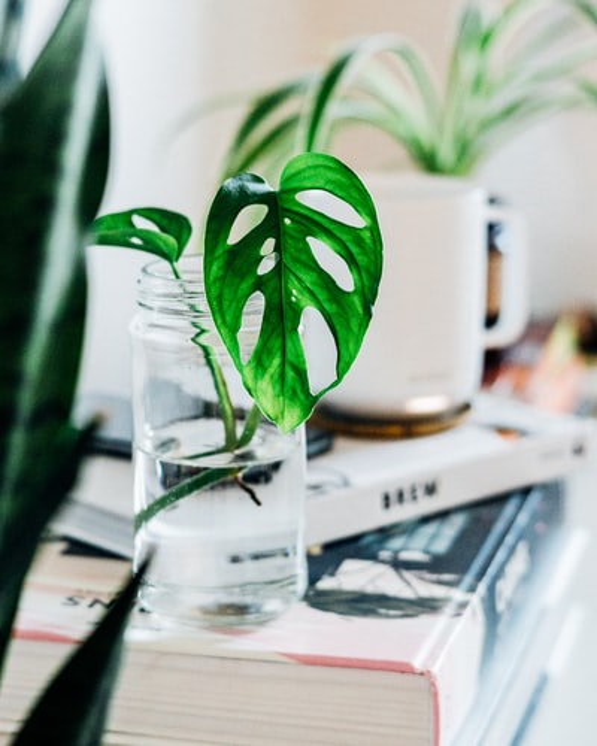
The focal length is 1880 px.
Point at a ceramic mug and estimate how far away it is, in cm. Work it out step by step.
Position in the image: (429, 306)
Edge pixels: (375, 428), (470, 184)
Span in the image = √((470 − 375)² + (428 − 184)²) = 262 px
Physical span ≈ 11.9 cm
Distance from the camera = focal length × physical span ÷ span in the image = 1880 × 11.9 ÷ 262 = 85.4 cm
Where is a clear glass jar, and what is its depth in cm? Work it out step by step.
Position in the image: (209, 466)
Edge pixels: (164, 263), (239, 621)
Span in the image = √((239 − 164)² + (621 − 263)²) = 366 px
Physical span ≈ 13.2 cm
Distance from the camera = focal length × physical span ÷ span in the image = 1880 × 13.2 ÷ 366 = 67.8 cm
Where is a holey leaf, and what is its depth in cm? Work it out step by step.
Position in the image: (291, 275)
Edge pixels: (279, 427), (303, 155)
Span in the image = √((303 − 279)² + (427 − 155)²) = 273 px
Physical span ≈ 9.0 cm
Distance from the camera = focal length × physical span ÷ span in the image = 1880 × 9.0 ÷ 273 = 62.0 cm
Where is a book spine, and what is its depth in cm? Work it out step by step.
Position in the image: (435, 484)
Edge pixels: (306, 516), (590, 448)
Span in the image = √((590 − 306)² + (516 − 448)²) = 292 px
Physical span ≈ 12.3 cm
Distance from the camera = focal length × physical span ÷ span in the image = 1880 × 12.3 ÷ 292 = 79.2 cm
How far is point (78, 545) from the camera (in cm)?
74.9
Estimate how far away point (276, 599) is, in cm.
68.2
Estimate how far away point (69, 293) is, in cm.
51.0
